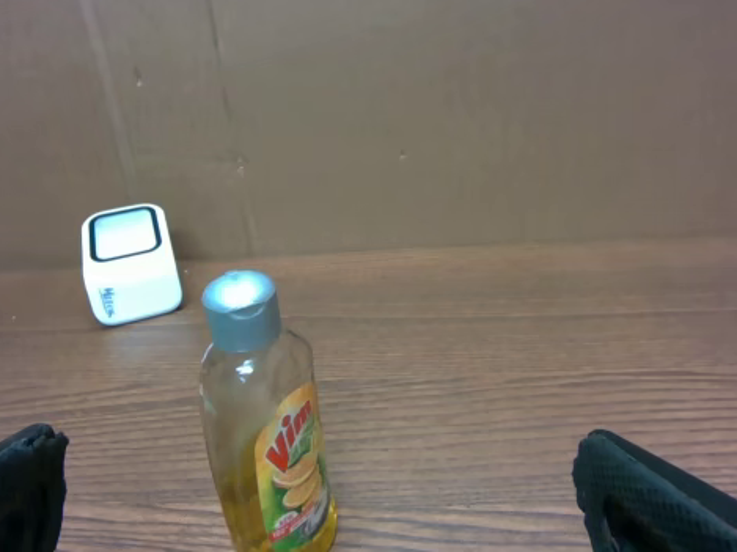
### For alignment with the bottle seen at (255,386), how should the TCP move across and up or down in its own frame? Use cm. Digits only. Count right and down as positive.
(-3.5, 6.8)

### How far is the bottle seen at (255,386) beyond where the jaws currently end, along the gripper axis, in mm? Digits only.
108

